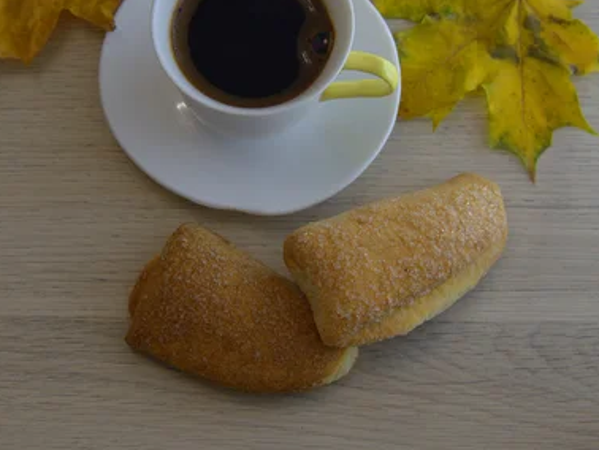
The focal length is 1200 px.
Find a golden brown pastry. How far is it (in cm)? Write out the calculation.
Location: (228, 319)
Opposite edges: (141, 274), (343, 376)
Apparent size = sqrt((343 - 141)^2 + (376 - 274)^2) = 226 px
Physical size: about 10.0 cm
Distance from the camera = focal length * physical size / apparent size = 1200 * 10.0 / 226 = 53.1 cm
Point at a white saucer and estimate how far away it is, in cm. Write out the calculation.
Location: (224, 157)
Opposite edges: (100, 94), (379, 151)
Apparent size = sqrt((379 - 100)^2 + (151 - 94)^2) = 285 px
Physical size: about 13.2 cm
Distance from the camera = focal length * physical size / apparent size = 1200 * 13.2 / 285 = 55.6 cm
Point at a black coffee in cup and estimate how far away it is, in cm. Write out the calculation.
Location: (252, 34)
Opposite edges: (171, 27), (333, 40)
Apparent size = sqrt((333 - 171)^2 + (40 - 27)^2) = 163 px
Physical size: about 7.3 cm
Distance from the camera = focal length * physical size / apparent size = 1200 * 7.3 / 163 = 53.7 cm
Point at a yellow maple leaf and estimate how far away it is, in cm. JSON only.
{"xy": [485, 37], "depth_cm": 59.0}
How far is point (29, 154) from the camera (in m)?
0.58
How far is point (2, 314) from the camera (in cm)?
55.5
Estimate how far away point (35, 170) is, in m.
0.58
